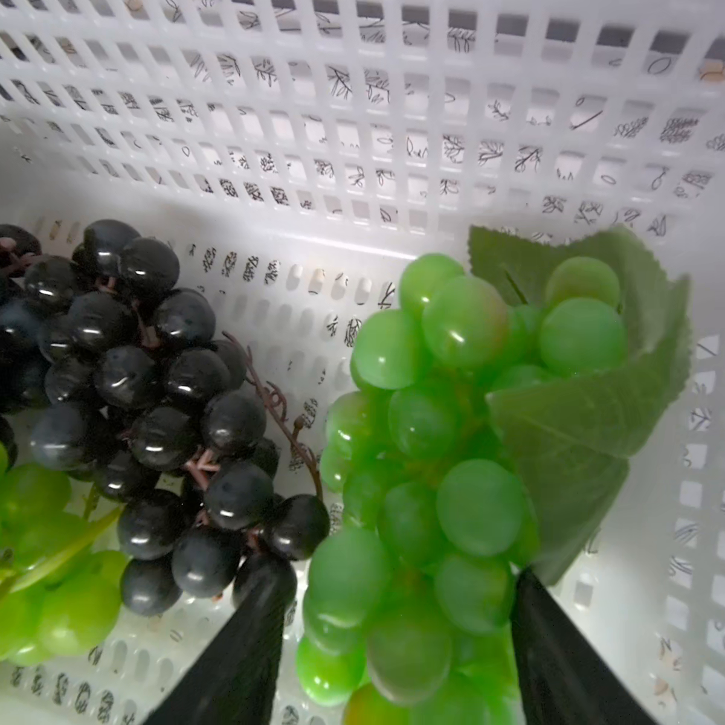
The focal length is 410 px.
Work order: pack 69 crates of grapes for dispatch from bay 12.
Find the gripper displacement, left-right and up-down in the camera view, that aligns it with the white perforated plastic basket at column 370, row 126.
0.3 inches left and 3.7 inches up, then it's aligned.

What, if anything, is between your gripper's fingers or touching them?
The lower part of a bunch of green grapes with a leaf attached is between my fingers.

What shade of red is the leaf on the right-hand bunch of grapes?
The leaf isn't red; it is green.

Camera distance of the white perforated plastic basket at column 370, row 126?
The depth is 4.7 inches.

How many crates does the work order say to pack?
69 crates

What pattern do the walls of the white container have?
A grid of small rectangular holes

